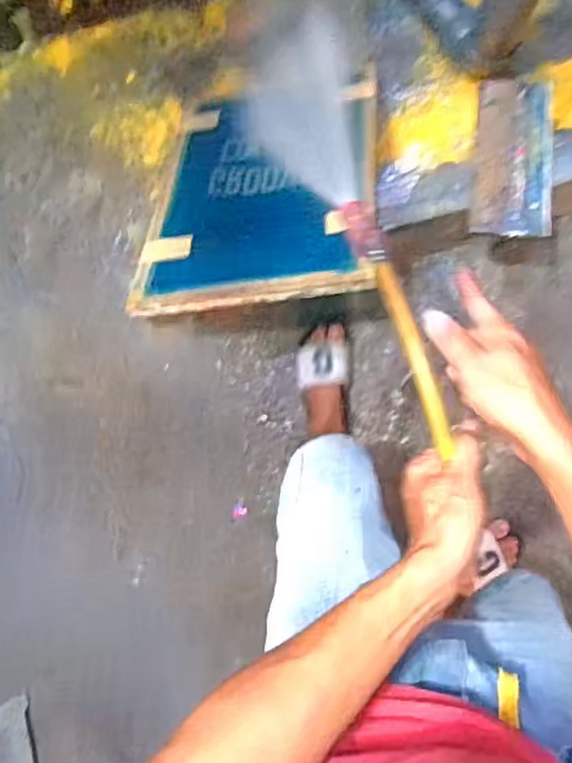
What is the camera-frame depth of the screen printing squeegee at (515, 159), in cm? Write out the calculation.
Edges: (510, 78), (510, 239)
True size across the line of sight ≈ 26.1 cm
Size in the image = 239 - 78 = 161 px
Focal length ≈ 670 px
Distance = focal length * true size / size in the image = 670 * 26.1 / 161 = 108.6 cm
